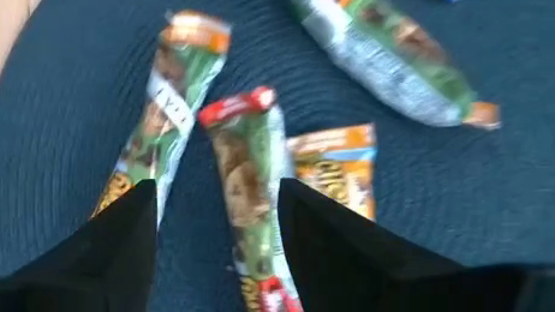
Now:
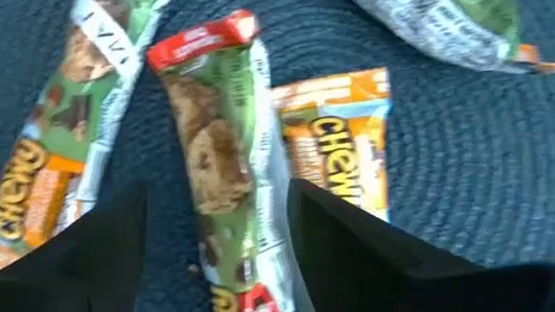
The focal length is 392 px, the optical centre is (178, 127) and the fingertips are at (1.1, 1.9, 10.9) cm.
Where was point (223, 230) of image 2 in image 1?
[248, 237]
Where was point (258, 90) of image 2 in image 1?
[274, 141]
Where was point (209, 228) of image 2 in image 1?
[239, 236]
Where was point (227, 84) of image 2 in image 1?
[252, 137]
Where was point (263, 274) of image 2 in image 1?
[277, 269]
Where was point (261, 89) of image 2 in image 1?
[276, 140]
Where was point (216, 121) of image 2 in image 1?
[245, 162]
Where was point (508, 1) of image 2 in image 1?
[459, 77]
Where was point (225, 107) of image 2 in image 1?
[251, 153]
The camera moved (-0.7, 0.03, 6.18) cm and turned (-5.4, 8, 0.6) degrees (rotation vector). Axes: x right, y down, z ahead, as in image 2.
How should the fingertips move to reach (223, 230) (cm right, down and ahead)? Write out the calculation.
In image 1: (248, 237)
Lens distortion: small
With the camera's turn undone = (248, 237) rotated by (5.4, -8, -0.6) degrees = (193, 196)
Parallax in y = 196 − 230 = -34 px
Pixels from centre = 196 − 127 = 69 px
Depth = (focal length × move down − pixels from centre × move ahead) ÷ parallax = (392 × 0.03 − 69 × 6.18) ÷ (-34) = (11.76 − 426.42) ÷ (-34) = -414.66 ÷ (-34) = 12.2 cm
Right of the camera = (x − centre x) × depth ÷ focal length = (223 − 178) × 12.2 ÷ 392 = 1.4 cm
Down from the camera = (y − centre y) × depth ÷ focal length = (230 − 127) × 12.2 ÷ 392 = 3.2 cm
Offset = (right, down, depth) − fingertips = (1.4, 3.2, 12.2) − (1.1, 1.9, 10.9) = (0.3, 1.3, 1.3) cm
Would closing now pinch that exact spot? maybe
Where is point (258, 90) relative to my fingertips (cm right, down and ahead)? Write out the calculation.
In image 1: (274, 141)
Lens distortion: small
With the camera's turn undone = (274, 141) rotated by (5.4, -8, -0.6) degrees = (218, 103)
Parallax in x = 218 − 258 = -40 px
Pixels from centre = 218 − 178 = 40 px
Depth = (focal length × move right − pixels from centre × move ahead) ÷ parallax = (392 × (-0.7) − 40 × 6.18) ÷ (-40) = (-274.4 − 247.2) ÷ (-40) = -521.6 ÷ (-40) = 13.0 cm
Right of the camera = (x − centre x) × depth ÷ focal length = (258 − 178) × 13.0 ÷ 392 = 2.7 cm
Down from the camera = (y − centre y) × depth ÷ focal length = (90 − 127) × 13.0 ÷ 392 = -1.2 cm
Offset = (right, down, depth) − fingertips = (2.7, -1.2, 13.0) − (1.1, 1.9, 10.9) = (1.6, -3.1, 2.1) cm
Would closing now pinch that exact spot? no
